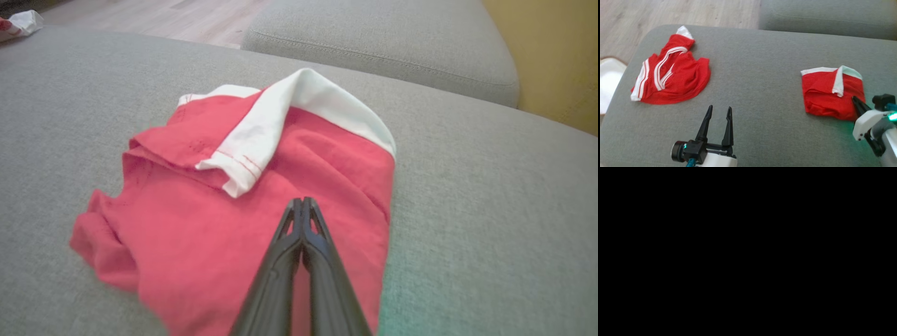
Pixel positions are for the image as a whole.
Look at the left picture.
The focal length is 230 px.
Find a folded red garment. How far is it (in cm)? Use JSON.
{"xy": [187, 233], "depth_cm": 10.0}
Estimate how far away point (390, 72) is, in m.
0.409
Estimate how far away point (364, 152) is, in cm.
14.8
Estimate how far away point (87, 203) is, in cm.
15.1
